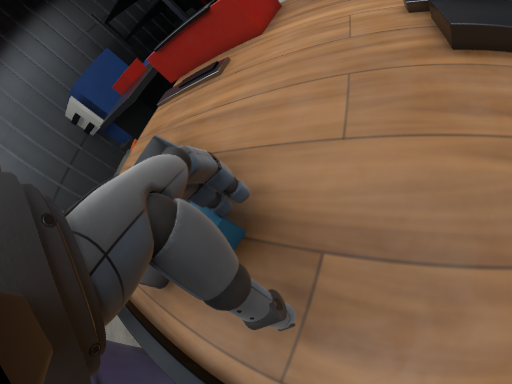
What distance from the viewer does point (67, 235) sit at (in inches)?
1.48

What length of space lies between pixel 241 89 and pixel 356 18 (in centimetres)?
23.9

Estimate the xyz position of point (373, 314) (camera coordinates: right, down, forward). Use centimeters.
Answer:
(7.1, 7.5, 10.9)

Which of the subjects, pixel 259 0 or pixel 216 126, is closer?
pixel 216 126

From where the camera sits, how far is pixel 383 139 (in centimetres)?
15.9

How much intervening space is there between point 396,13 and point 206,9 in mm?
405

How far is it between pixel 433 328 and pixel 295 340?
90 millimetres

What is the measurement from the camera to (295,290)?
0.478ft

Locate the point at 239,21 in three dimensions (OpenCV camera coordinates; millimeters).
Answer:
(-39, -399, 417)

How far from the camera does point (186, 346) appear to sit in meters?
0.169

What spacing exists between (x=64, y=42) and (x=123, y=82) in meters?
3.577

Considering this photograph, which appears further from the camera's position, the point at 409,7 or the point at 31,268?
the point at 409,7

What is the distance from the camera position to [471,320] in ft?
0.228

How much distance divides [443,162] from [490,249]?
0.233 ft

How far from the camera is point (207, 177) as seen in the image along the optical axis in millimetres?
145

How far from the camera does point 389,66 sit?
188 millimetres

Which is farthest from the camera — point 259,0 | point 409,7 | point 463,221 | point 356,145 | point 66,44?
point 66,44

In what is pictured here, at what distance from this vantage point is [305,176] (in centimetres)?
18.8

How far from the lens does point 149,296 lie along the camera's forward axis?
22.9cm

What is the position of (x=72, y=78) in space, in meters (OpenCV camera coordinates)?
(-3.477, -2.151, 2.836)

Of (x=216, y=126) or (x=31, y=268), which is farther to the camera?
(x=216, y=126)

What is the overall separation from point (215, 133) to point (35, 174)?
4.342 m

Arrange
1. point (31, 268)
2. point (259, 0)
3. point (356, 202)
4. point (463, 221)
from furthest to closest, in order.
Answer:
point (259, 0), point (356, 202), point (463, 221), point (31, 268)
